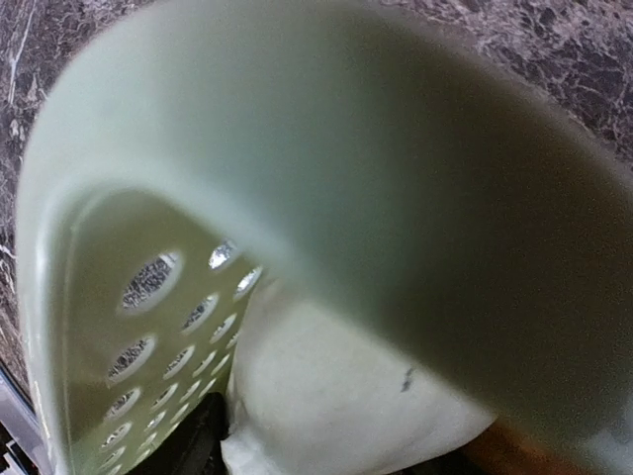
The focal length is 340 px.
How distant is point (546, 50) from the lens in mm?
66

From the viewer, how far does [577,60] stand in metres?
0.06

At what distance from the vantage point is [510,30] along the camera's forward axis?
68 mm

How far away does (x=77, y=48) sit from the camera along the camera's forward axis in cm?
11.8

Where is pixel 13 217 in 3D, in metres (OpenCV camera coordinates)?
(-0.207, -0.015, 0.176)

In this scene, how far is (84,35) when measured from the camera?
4.51 inches

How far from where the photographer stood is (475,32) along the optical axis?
2.83 inches

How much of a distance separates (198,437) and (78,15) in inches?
7.18

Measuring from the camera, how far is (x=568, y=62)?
0.212ft

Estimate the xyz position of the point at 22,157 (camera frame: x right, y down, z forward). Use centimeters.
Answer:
(-17.7, -5.0, 15.5)

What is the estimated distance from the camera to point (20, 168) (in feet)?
0.52

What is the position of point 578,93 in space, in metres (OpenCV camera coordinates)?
(0.074, -0.039, 0.066)

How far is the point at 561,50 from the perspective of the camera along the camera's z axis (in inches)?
2.54
